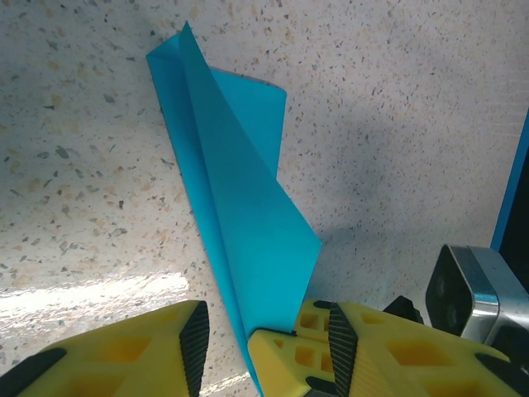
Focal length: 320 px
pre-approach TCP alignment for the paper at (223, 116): left by 1.8 cm, up by 4.4 cm
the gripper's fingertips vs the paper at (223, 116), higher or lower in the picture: lower
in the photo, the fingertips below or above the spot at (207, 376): above
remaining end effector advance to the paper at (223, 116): 6.0 cm
